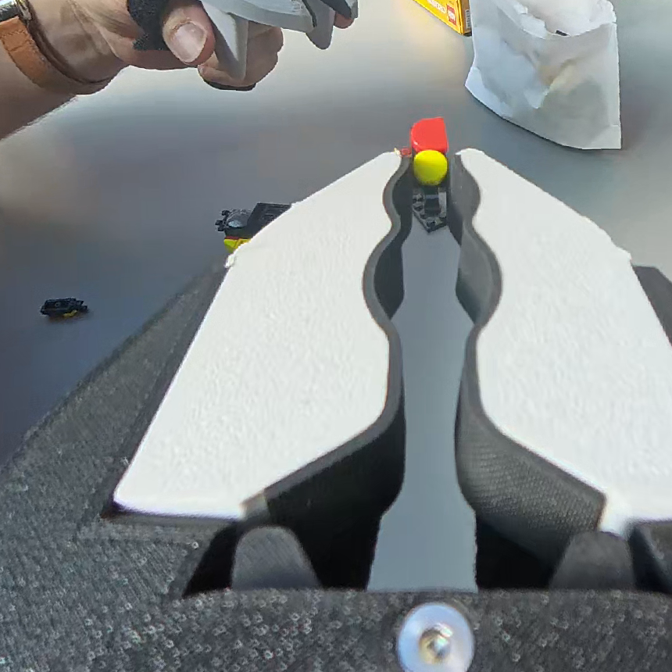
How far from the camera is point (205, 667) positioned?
5.6 cm

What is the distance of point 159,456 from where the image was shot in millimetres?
75

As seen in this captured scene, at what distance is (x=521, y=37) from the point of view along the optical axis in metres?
0.320

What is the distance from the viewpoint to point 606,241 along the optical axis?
9.4cm

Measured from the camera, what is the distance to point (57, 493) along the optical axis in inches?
2.88

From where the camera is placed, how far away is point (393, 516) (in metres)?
0.253

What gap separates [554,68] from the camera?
1.041 ft

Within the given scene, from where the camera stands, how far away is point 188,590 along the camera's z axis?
6.5 cm

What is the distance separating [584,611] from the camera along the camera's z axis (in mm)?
54
